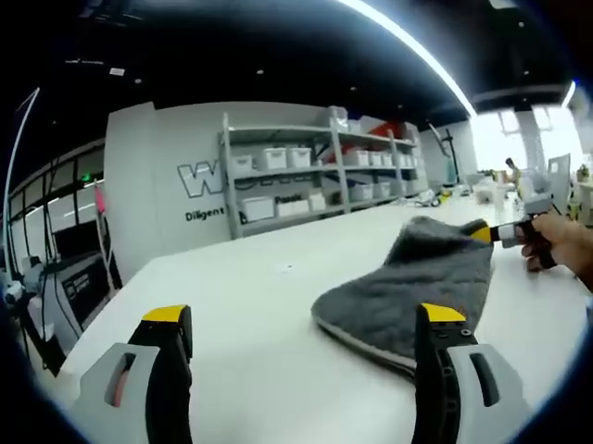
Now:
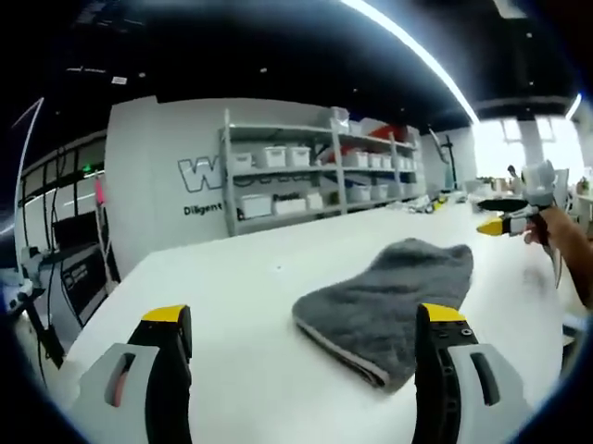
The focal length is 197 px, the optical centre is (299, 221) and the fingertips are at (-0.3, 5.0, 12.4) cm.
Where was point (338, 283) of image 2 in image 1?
[358, 278]
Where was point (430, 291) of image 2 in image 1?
[455, 279]
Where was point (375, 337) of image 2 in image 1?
[412, 331]
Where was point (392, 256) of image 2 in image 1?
[410, 244]
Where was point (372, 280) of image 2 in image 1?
[394, 272]
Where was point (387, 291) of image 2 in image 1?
[413, 282]
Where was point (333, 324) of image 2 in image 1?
[362, 321]
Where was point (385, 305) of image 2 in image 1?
[415, 296]
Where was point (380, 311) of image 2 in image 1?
[410, 302]
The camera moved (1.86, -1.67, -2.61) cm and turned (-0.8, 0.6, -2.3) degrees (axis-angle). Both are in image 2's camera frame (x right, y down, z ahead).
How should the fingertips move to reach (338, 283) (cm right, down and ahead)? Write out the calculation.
Match in image 1: (358, 278)
Lens distortion: too large to triangulate
Depth ~ 29.2 cm
Right of the camera ~ 6.1 cm
Down from the camera ~ 9.7 cm
From the fingertips = (right, down, depth) - fingertips = (6.1, 9.7, 29.2) - (-0.3, 5.0, 12.4) = (6.4, 4.7, 16.8) cm
Between the fingers? no
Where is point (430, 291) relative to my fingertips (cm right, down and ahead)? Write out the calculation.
Match in image 1: (455, 279)
Lens distortion: too large to triangulate
Depth ~ 21.5 cm
Right of the camera ~ 18.0 cm
Down from the camera ~ 9.8 cm
From the fingertips = (right, down, depth) - fingertips = (18.0, 9.8, 21.5) - (-0.3, 5.0, 12.4) = (18.3, 4.8, 9.1) cm
Between the fingers? no
